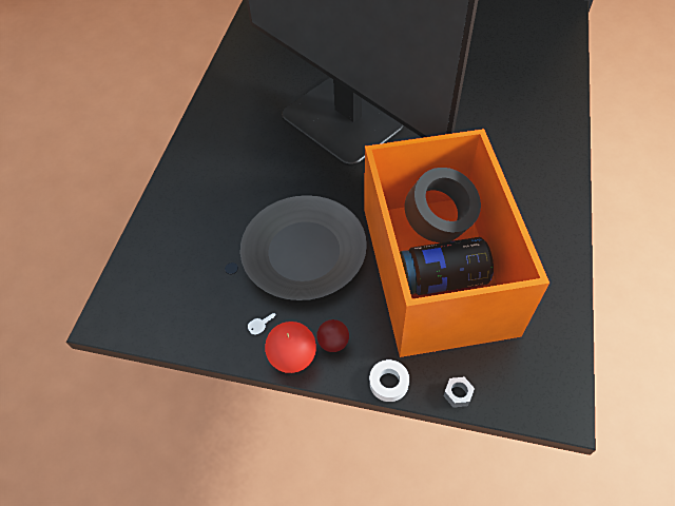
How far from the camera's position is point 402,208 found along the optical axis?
3.601 feet

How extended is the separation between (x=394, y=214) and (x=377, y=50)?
0.290 meters

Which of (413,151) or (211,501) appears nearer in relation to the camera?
(413,151)

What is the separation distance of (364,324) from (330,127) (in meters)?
0.450

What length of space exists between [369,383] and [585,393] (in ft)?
1.075

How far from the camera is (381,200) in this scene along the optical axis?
2.941 feet

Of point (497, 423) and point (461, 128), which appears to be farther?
point (461, 128)

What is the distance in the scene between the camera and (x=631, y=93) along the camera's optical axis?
2.196 metres

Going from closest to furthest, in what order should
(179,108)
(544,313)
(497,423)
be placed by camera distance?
(497,423), (544,313), (179,108)

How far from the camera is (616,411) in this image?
5.053ft

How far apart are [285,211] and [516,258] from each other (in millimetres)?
425

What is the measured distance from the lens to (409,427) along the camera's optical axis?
1.535 meters

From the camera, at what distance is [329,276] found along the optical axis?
39.95 inches

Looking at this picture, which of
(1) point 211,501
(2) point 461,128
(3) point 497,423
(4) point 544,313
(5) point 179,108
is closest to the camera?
(3) point 497,423

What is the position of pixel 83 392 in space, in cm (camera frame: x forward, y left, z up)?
(161.7, 69.6, -38.3)

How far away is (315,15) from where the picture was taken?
3.499ft

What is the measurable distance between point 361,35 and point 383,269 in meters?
0.402

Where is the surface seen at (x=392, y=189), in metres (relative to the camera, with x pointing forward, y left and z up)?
(1.049, -0.099, 0.114)

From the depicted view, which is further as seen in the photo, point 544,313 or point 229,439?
point 229,439

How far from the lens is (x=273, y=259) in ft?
3.419

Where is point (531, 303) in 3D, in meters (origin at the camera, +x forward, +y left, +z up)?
(0.851, -0.279, -0.072)

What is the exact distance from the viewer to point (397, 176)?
102.2 centimetres

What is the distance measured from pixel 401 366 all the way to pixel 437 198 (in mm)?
343
